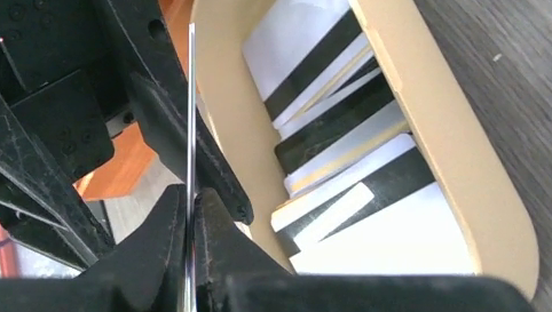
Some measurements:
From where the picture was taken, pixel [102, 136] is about 20.6 centimeters away.
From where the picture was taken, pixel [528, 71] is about 17.6 centimeters away.
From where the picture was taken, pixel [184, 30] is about 26.9 centimeters away.
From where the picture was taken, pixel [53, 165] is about 15.7 centimeters away.
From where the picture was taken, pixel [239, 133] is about 24.6 centimeters away.
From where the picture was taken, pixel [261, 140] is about 25.1 centimeters away.
